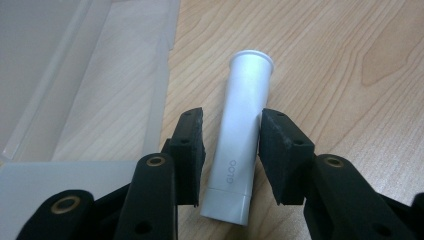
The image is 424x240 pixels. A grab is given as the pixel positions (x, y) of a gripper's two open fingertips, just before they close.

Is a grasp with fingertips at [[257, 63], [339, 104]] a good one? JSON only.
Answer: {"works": false, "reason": "slips"}

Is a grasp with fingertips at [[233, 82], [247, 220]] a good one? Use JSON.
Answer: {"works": false, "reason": "too_narrow"}

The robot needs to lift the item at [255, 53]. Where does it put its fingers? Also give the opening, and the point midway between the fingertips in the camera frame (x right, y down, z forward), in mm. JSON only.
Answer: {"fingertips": [[202, 131], [279, 140]], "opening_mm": 43, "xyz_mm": [15, 9, 121]}

